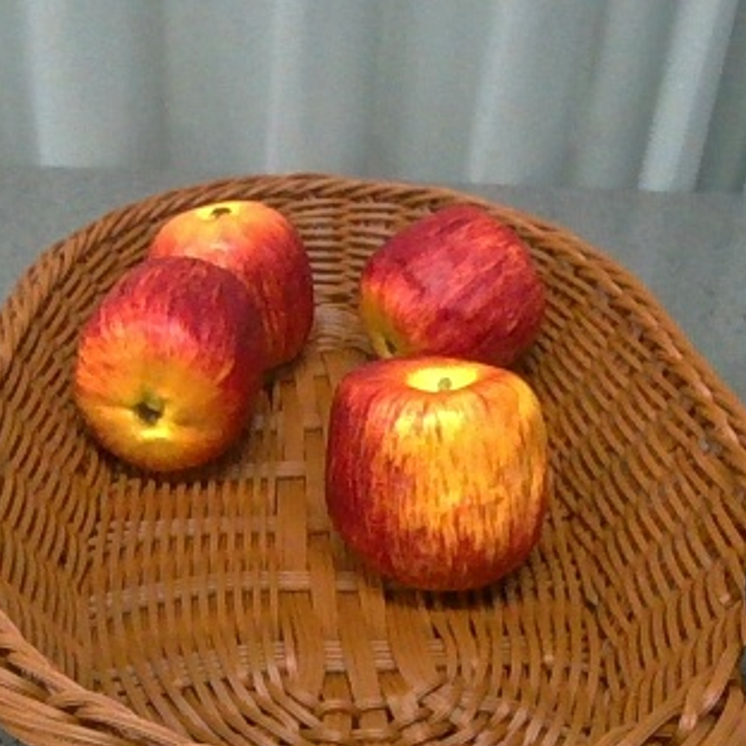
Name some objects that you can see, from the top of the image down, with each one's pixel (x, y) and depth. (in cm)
red apple: [252, 240]; 37.1 cm
red apple: [457, 283]; 34.7 cm
red apple: [170, 367]; 31.2 cm
red apple: [436, 477]; 26.2 cm

